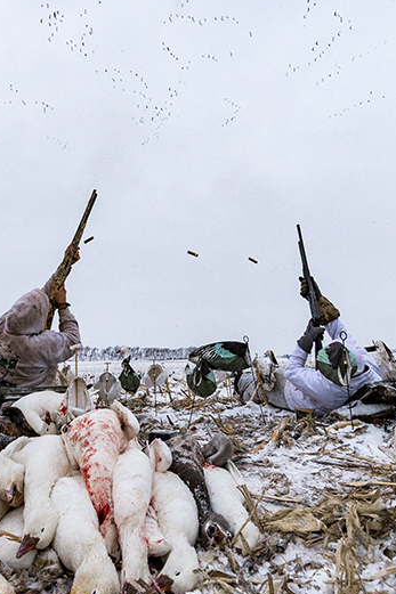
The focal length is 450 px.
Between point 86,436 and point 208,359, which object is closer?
point 86,436

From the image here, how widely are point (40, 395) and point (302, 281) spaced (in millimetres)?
5633

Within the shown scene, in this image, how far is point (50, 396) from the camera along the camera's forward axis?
4.53 metres

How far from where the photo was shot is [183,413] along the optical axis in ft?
24.8

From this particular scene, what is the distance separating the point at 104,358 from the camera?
780 inches

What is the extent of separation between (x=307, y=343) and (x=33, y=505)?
5258 mm

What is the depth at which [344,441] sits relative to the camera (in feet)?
18.0

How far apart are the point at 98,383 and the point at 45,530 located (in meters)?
4.44

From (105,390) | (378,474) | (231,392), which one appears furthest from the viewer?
(231,392)

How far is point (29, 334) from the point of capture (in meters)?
6.01

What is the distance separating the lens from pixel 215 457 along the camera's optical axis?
4024mm

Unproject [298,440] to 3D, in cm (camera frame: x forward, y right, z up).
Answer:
(570, 109, -158)

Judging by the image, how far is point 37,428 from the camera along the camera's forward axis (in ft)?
13.5

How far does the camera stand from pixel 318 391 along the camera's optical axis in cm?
683

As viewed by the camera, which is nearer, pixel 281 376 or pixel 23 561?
pixel 23 561

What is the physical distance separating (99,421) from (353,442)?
302cm

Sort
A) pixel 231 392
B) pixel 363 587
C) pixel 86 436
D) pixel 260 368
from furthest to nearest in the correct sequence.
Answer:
1. pixel 231 392
2. pixel 260 368
3. pixel 86 436
4. pixel 363 587

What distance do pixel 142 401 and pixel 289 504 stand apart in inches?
210

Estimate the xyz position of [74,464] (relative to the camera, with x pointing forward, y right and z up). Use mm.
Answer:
(3473, -926, -1200)

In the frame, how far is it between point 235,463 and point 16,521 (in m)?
2.29

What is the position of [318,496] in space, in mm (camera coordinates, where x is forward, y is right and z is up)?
(3792, 854, -1428)

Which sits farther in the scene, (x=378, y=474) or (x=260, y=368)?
(x=260, y=368)

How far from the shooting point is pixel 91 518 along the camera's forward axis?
287cm
